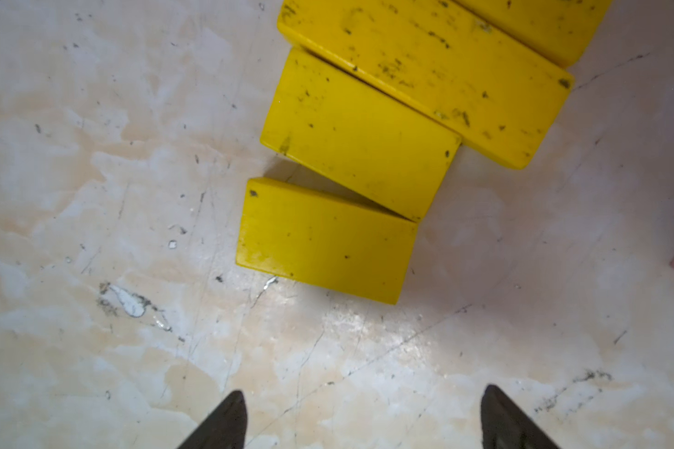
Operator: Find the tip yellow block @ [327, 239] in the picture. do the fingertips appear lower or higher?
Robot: lower
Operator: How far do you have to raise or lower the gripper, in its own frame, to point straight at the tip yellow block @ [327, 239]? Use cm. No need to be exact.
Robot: 4 cm up
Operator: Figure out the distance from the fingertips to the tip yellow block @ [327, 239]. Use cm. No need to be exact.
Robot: 5 cm
